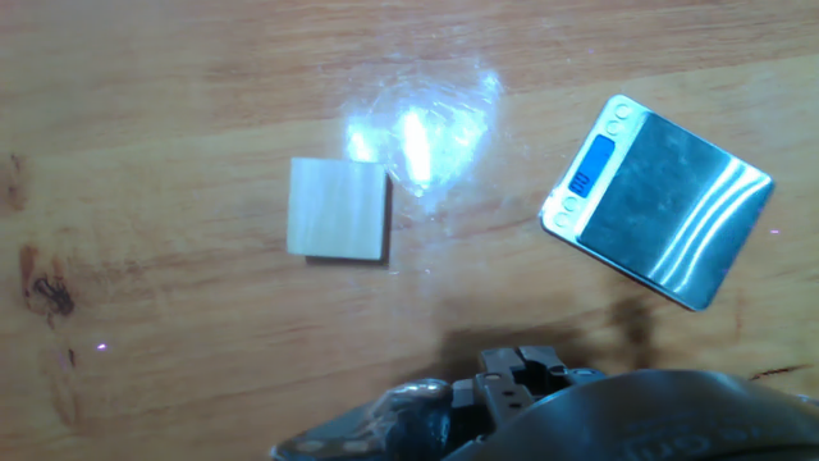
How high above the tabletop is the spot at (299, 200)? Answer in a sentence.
Relative to the tabletop, the height of the spot at (299, 200) is 56 millimetres.

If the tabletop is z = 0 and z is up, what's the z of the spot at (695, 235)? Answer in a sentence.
The spot at (695, 235) is 16 millimetres above the tabletop.

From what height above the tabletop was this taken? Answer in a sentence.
The lens's height over the tabletop is 415 millimetres.

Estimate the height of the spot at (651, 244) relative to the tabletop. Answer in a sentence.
The spot at (651, 244) is 16 millimetres above the tabletop.

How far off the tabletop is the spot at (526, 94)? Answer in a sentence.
Measured up from the tabletop, the spot at (526, 94) is at 0 millimetres.

